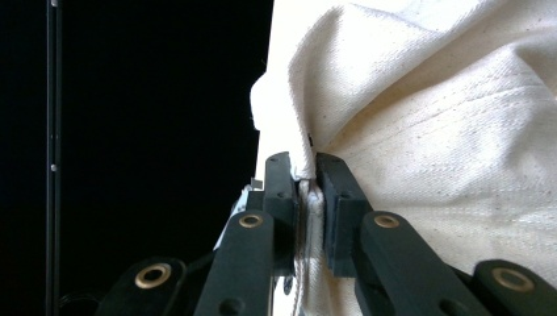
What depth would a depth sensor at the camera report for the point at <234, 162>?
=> 1256 millimetres
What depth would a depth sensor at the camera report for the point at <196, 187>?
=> 1221 millimetres
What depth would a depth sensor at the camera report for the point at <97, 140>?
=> 1046 millimetres
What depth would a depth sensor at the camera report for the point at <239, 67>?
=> 1165 millimetres
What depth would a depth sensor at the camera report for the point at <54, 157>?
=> 1003 millimetres
